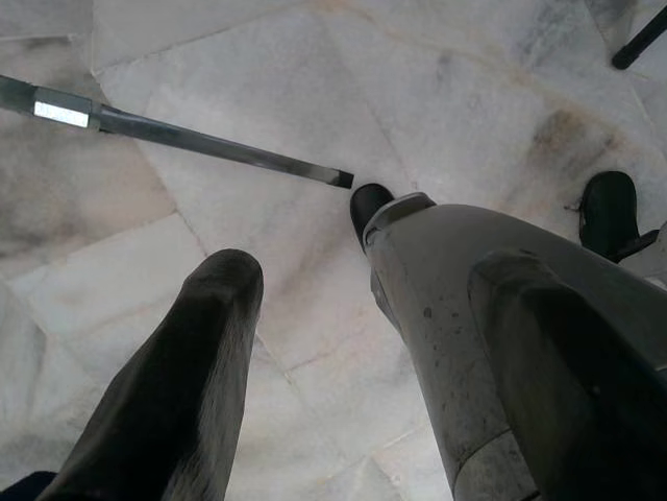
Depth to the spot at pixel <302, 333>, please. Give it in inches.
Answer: around 24.9 inches
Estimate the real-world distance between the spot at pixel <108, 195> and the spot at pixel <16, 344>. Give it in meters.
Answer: around 0.302 meters
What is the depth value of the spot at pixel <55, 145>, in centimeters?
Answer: around 59.3 centimeters
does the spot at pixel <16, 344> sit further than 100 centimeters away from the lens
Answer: no
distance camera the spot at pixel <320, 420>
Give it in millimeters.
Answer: around 660 millimeters
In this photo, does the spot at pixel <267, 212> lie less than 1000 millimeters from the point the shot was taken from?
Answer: yes
